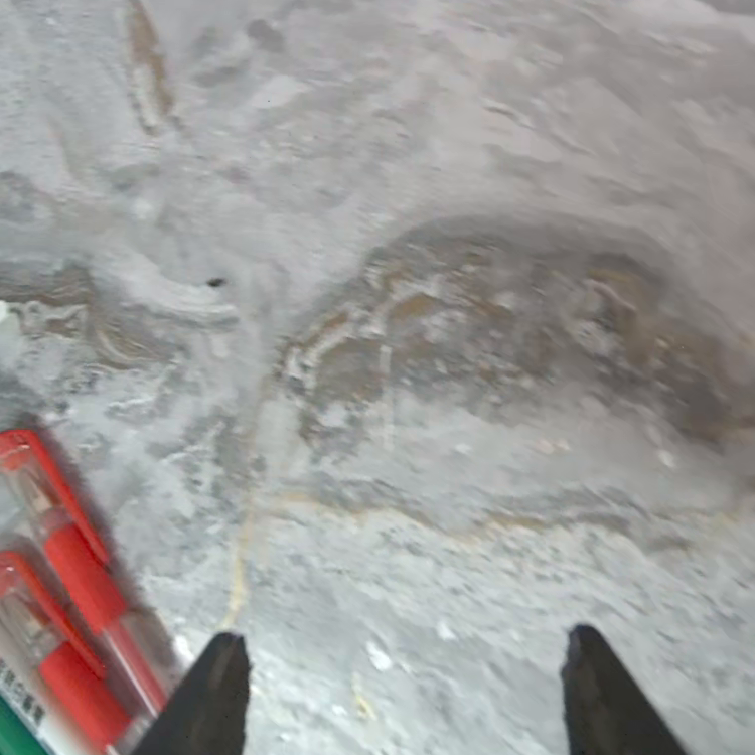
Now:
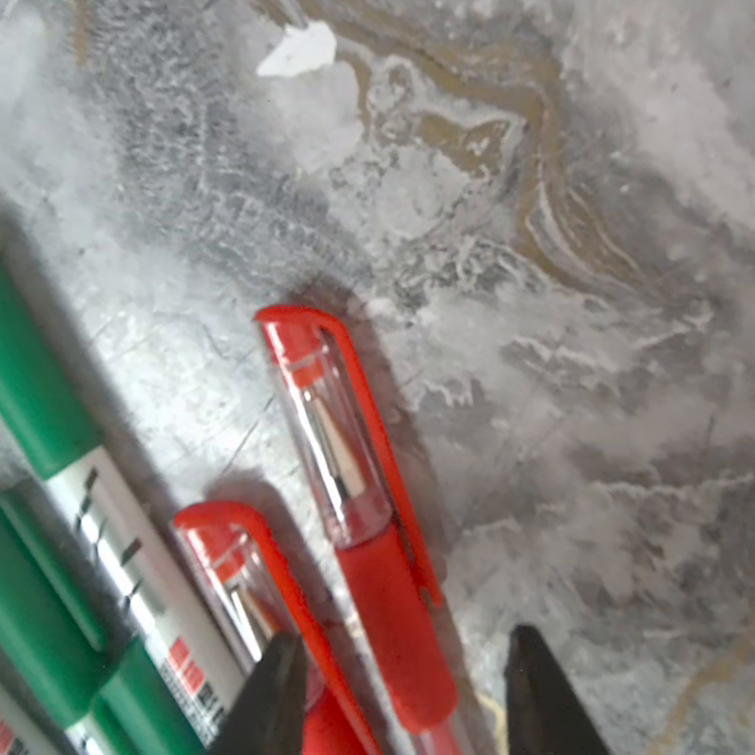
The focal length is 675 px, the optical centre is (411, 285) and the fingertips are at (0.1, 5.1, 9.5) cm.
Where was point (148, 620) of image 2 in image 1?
out of view
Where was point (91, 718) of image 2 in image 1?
out of view
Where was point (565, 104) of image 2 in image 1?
[98, 291]
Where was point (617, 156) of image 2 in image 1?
[124, 304]
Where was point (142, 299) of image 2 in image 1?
out of view
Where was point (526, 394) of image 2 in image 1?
[121, 429]
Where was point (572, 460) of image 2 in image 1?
[149, 453]
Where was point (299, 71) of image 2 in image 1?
out of view
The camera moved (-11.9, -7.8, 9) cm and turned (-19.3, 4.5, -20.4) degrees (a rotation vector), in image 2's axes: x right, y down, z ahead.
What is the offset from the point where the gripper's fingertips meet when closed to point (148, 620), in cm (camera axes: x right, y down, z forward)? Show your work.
Same point in image 1: out of view, so can't triangulate
Estimated depth ≈ 11.4 cm
Right of the camera ≈ -4.4 cm
Down from the camera ≈ 5.3 cm
Offset = (right, down, depth) − fingertips = (-4.4, 5.3, 11.4) − (0.1, 5.1, 9.5) = (-4.5, 0.2, 1.9) cm
Between the fingers? no
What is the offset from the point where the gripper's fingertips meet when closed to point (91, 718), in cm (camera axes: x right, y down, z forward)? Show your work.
Same point in image 1: out of view, so can't triangulate
Estimated depth ≈ 11.8 cm
Right of the camera ≈ -5.6 cm
Down from the camera ≈ 7.1 cm
Offset = (right, down, depth) − fingertips = (-5.6, 7.1, 11.8) − (0.1, 5.1, 9.5) = (-5.7, 2.0, 2.3) cm
Between the fingers? no
